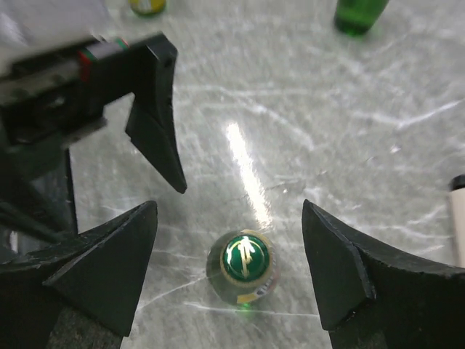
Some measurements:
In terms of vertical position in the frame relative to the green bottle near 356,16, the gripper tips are further down.
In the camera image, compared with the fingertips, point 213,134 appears higher.
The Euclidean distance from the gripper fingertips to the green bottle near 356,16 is 39.4 centimetres.
